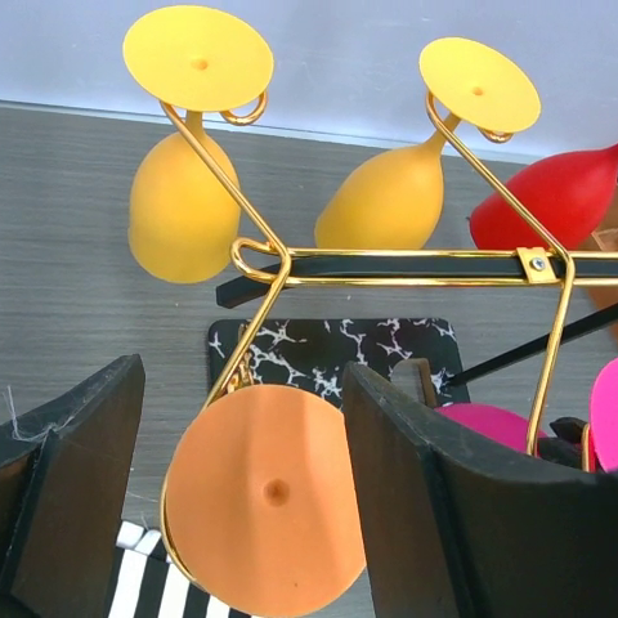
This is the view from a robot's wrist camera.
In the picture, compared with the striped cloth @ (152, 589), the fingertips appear higher.
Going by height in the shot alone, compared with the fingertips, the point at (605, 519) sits lower.
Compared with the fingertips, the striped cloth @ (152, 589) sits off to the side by 7.4 centimetres left.
